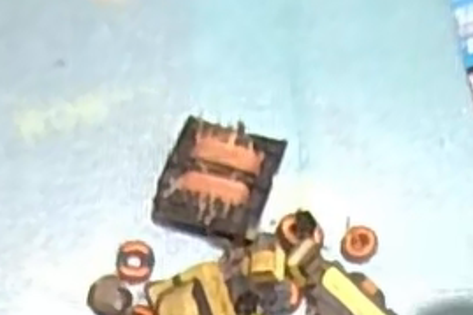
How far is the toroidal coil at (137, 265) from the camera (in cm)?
48.4
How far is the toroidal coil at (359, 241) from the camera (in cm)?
48.8
